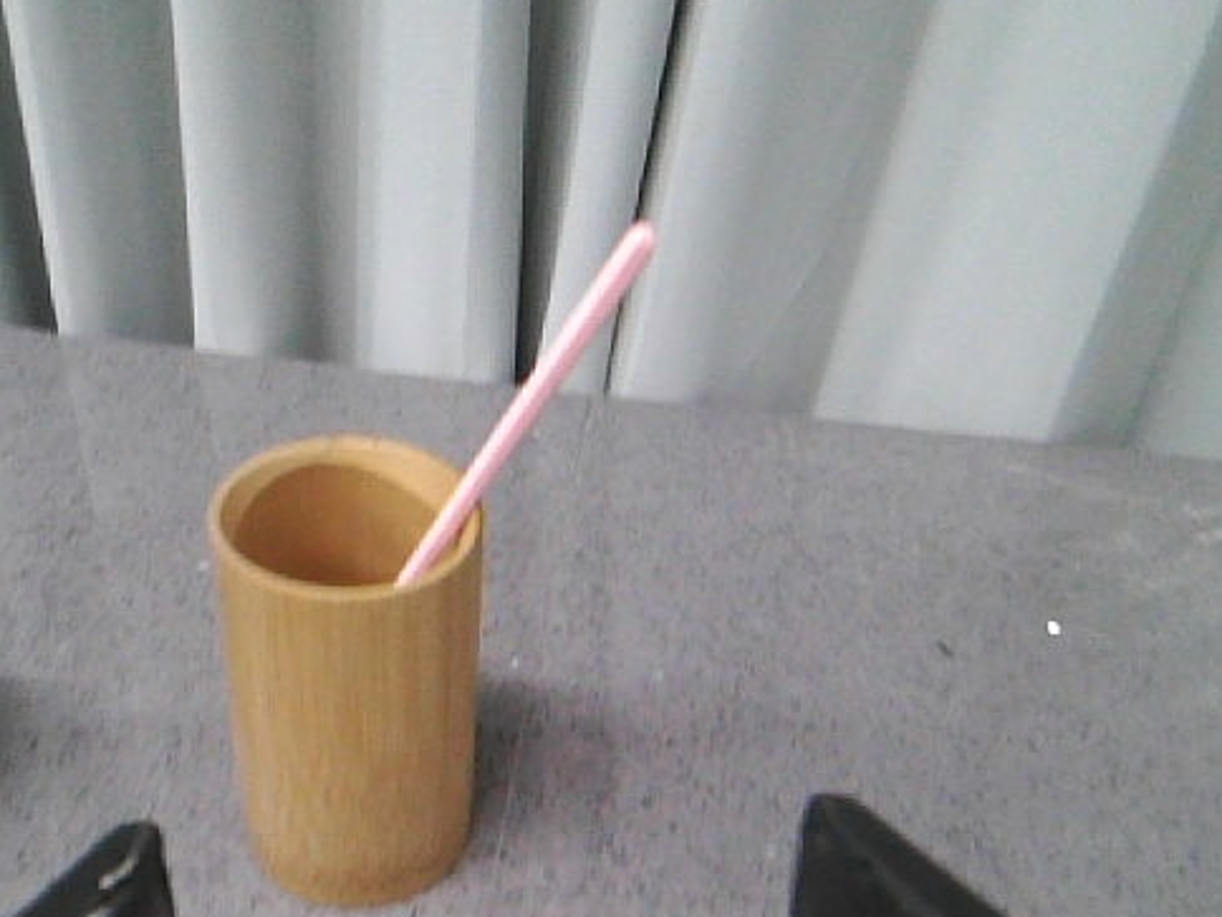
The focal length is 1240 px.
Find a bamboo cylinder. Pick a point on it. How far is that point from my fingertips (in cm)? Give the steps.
Where the fingertips would meet: pixel (506, 903), depth ≈ 11.7 cm
Bamboo cylinder: pixel (349, 665), depth ≈ 33.8 cm
Ahead = object depth - fingertip depth = 33.8 - 11.7 = 22.1 cm
Right of the fingertips ≈ -3.7 cm
Down from the fingertips ≈ -0.4 cm
Distance = √(ahead² + right² + down²) = √(22.1² + (-3.7)² + (-0.4)²) = 22.4 cm
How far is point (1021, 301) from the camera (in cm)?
63.3
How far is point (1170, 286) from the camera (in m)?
0.634
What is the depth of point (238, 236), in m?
0.681
